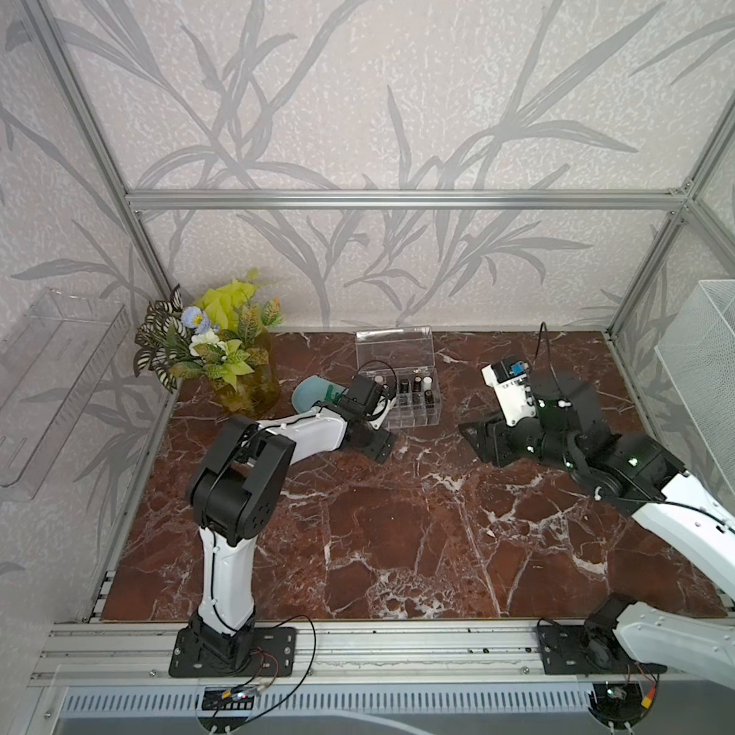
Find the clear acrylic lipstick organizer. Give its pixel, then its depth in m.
(406, 354), 1.183 m
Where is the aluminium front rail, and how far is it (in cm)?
(70, 651), 76.7 cm
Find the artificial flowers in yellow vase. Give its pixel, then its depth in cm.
(221, 337), 89.8 cm
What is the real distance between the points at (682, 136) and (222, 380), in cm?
102.2
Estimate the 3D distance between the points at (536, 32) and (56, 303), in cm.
94.1
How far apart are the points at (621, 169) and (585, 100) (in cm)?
17.7
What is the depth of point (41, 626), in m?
0.755
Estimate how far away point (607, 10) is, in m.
0.737
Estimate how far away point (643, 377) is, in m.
1.169
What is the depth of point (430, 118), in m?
0.863
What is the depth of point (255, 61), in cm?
78.8
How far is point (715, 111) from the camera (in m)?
0.850
